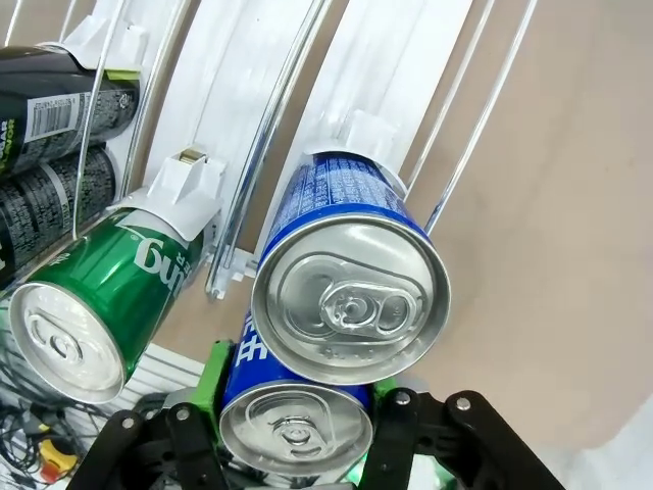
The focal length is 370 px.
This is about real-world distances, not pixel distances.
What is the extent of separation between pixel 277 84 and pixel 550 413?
0.40 metres

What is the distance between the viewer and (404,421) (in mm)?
89

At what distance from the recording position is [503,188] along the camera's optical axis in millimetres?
224

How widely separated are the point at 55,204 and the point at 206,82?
10.5cm

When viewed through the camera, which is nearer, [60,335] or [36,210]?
[60,335]

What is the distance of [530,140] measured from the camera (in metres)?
0.21

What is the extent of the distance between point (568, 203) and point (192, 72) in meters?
0.26

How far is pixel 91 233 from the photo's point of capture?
0.13 m

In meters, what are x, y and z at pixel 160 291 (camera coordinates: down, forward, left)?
(0.015, 0.134, 0.065)

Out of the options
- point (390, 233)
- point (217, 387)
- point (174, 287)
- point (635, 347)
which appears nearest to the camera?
point (390, 233)

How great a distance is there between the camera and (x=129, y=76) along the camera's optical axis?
0.17 meters

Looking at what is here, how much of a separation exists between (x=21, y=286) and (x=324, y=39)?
0.606ft

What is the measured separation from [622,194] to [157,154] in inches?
13.21

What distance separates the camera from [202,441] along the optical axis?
0.08 meters

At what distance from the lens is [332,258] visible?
90 mm

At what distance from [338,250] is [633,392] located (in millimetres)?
480

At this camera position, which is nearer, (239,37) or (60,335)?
(60,335)

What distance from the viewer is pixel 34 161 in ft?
0.38

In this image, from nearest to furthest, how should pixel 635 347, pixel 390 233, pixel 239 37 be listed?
pixel 390 233, pixel 239 37, pixel 635 347

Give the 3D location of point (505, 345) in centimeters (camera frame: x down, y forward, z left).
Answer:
(7.7, 27.8, -14.8)

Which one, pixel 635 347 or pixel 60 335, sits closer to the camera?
pixel 60 335

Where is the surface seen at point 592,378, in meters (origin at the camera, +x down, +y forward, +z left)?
(0.132, 0.305, -0.280)

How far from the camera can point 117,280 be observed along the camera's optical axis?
0.11m
